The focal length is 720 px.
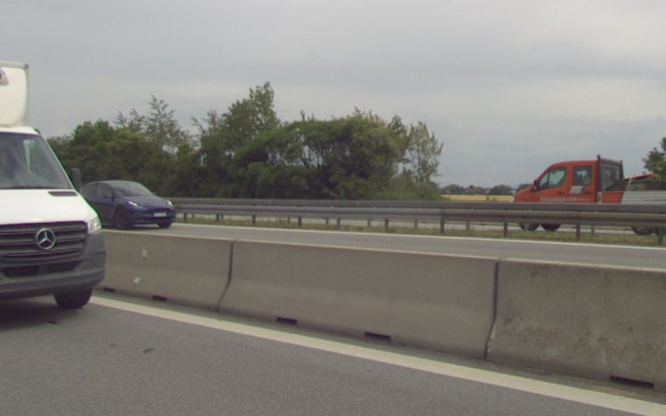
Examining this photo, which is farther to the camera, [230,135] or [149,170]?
[149,170]

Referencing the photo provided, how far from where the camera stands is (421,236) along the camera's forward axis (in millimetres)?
20634

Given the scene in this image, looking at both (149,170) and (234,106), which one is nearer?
(234,106)

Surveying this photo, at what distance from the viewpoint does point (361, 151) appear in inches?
2289

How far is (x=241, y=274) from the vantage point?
836 cm

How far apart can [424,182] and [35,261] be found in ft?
198

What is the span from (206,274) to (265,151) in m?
60.4

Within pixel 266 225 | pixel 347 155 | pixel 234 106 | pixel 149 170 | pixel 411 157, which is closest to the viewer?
pixel 266 225

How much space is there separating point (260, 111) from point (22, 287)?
63.0 meters

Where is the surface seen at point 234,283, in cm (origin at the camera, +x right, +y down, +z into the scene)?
(-115, 85, 847)

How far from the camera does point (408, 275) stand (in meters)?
6.84

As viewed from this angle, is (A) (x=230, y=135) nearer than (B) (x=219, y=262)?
No

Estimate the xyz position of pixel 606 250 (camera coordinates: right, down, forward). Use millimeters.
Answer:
(5878, 880, 15720)

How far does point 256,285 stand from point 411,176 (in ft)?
207

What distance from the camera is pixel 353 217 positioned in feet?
74.7

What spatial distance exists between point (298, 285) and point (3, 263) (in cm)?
373

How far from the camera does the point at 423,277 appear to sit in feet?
22.0

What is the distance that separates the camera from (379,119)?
210 ft

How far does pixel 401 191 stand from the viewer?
61.3 metres

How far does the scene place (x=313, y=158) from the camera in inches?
2550

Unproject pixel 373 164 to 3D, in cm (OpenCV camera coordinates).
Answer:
(329, -344, 5831)

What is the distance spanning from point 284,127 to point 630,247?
205 ft

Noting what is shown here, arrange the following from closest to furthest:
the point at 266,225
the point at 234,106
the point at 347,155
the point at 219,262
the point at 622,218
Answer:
the point at 219,262, the point at 622,218, the point at 266,225, the point at 347,155, the point at 234,106
